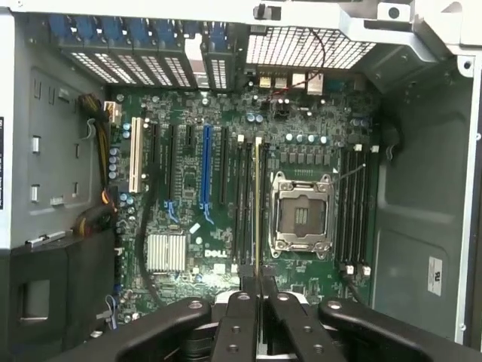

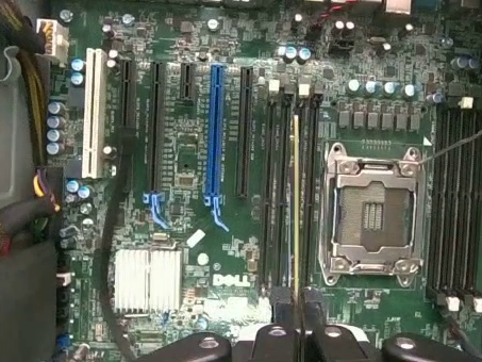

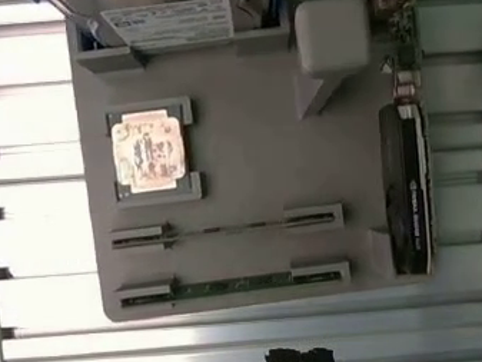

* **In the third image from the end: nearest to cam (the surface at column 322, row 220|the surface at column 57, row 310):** The surface at column 57, row 310.
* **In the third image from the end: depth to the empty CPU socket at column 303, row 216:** 14 inches.
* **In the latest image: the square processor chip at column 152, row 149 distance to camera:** 14 inches.
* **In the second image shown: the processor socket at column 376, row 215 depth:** 12 inches.
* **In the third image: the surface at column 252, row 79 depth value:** 14 inches.
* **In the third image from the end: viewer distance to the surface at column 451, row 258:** 9 inches.
